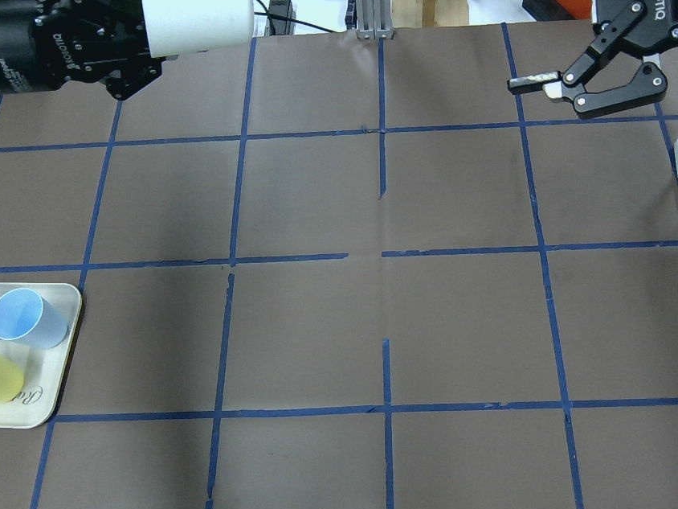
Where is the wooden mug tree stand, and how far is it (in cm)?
(430, 10), 116.9 cm
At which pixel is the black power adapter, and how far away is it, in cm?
(539, 3), 115.3 cm
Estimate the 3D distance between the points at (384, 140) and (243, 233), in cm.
29.1
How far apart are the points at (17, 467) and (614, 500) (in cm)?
80.4
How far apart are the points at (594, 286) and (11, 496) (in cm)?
87.4
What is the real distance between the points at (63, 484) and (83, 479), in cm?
2.8
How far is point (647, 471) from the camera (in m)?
0.74
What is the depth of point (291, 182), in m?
0.95
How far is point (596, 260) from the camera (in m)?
0.86
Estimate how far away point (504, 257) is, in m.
0.87
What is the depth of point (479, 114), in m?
0.98
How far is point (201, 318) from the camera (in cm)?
85.8
